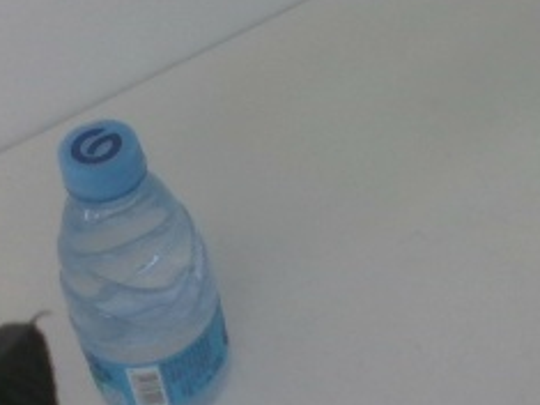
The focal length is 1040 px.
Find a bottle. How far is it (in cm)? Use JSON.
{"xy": [139, 274], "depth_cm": 42.4}
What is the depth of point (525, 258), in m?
0.563
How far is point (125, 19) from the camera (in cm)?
64.4
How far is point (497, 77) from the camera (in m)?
0.670
